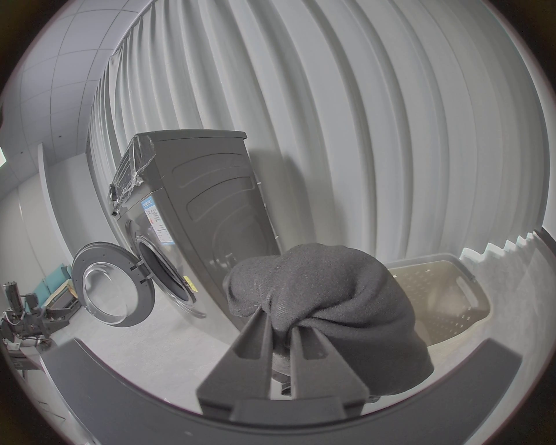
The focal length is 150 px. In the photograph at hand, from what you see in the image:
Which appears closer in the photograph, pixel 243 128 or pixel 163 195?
pixel 163 195

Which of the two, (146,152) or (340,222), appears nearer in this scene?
(146,152)

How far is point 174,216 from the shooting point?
0.28 metres

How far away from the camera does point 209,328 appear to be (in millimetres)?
530

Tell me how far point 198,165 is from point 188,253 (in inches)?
8.45

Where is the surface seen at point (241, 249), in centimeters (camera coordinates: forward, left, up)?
(46.1, 11.5, -8.6)

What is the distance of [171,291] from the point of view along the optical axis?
55.0 cm

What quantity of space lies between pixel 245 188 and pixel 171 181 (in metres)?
0.27

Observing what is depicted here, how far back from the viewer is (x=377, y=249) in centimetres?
73.6

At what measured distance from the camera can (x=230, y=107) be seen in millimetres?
652

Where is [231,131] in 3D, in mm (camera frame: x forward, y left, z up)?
(462, 163, 315)

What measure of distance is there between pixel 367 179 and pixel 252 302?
0.66m

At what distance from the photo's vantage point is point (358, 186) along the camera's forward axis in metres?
0.59

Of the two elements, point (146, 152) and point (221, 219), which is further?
point (221, 219)

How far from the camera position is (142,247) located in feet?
1.56

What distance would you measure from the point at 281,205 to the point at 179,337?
99.8 cm

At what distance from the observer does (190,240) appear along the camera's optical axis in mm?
305
